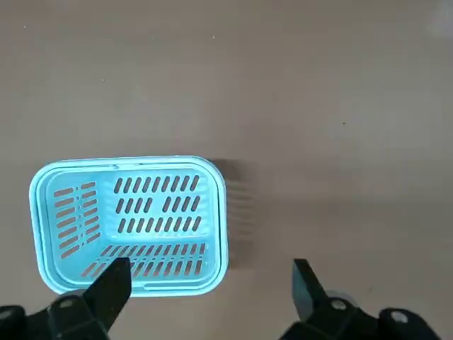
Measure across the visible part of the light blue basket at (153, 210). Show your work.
Physical size: about 32.1 cm
Edges: (33, 230), (226, 224)
Size in the image = sqrt((226 - 33)^2 + (230 - 224)^2) = 193 px
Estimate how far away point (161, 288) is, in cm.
46.4
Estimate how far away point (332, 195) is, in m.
0.619
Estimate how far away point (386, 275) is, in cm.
63.9
